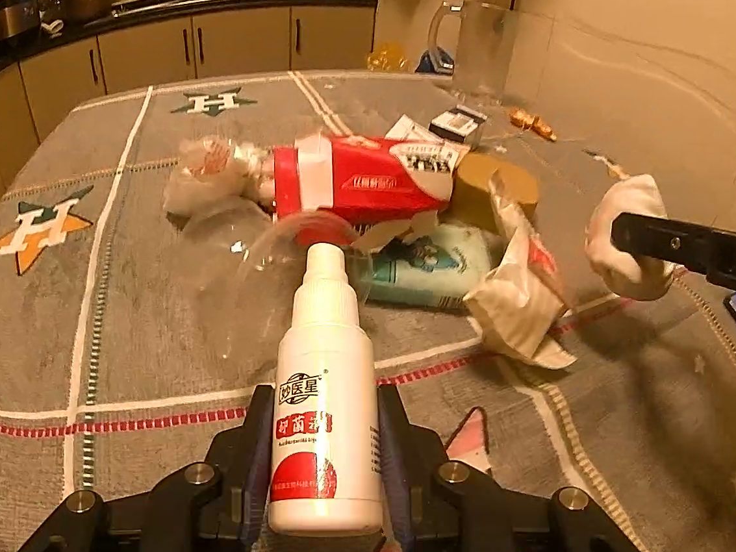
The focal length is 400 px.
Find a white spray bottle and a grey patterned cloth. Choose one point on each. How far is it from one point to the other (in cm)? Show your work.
White spray bottle: pixel (327, 489), depth ≈ 8.6 cm
Grey patterned cloth: pixel (63, 375), depth ≈ 16.1 cm
Gap across the image ≈ 12.8 cm
Depth gap = 16.1 − 8.6 = 7.5 cm
Straight-line distance = √(gap across the image² + depth gap²) = √(12.8² + 7.5²) = 14.8 cm
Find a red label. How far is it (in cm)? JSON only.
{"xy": [302, 422], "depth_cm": 9.8}
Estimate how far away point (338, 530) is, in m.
0.083
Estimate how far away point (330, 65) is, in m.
1.385
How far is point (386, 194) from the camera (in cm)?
18.1
